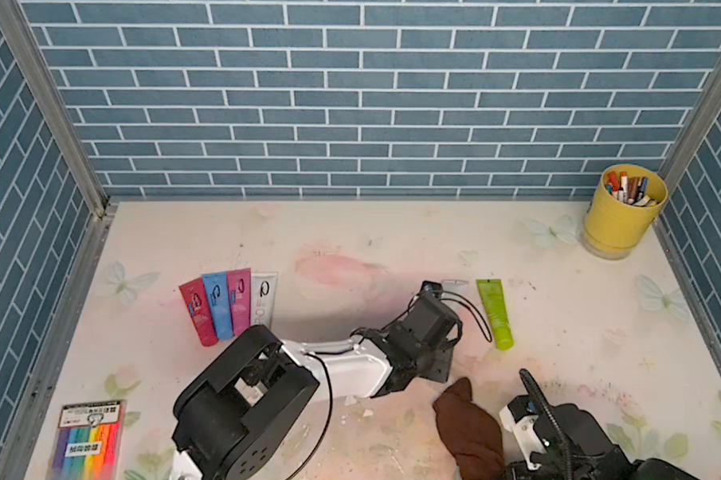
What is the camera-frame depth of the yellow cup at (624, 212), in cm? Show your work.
Edges: (608, 260), (640, 164)
Physical span ~ 18.6 cm
Span in pixels = sqrt((640 - 608)**2 + (260 - 164)**2) = 101 px
Focal length ~ 590 px
Depth = focal length * physical span / span in pixels = 590 * 18.6 / 101 = 108.7 cm
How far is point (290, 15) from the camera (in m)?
0.95
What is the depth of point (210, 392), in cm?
56.4
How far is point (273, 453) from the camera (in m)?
0.57
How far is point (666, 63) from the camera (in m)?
1.03
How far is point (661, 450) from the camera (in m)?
0.90
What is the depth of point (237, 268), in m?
1.12
